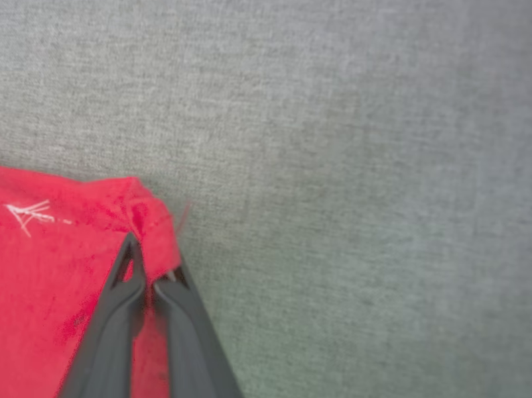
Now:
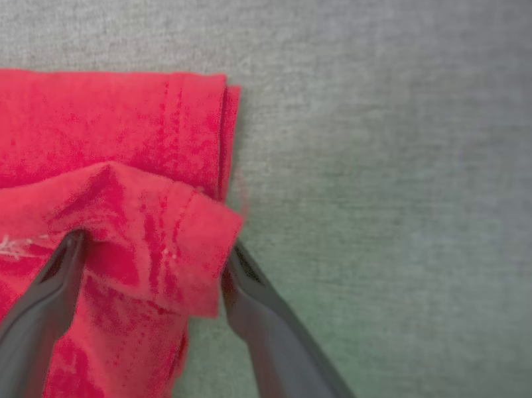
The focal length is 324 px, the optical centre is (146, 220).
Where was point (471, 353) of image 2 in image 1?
out of view
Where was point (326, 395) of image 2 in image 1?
on the gripper
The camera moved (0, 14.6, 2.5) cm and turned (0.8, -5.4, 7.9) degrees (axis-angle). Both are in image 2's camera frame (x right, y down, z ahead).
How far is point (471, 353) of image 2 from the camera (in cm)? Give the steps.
Match in image 1: out of view, so can't triangulate
Depth: about 8.6 cm
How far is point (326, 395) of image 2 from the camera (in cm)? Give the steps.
Match in image 1: it moves with the camera, so can't triangulate
Depth: about 5.9 cm
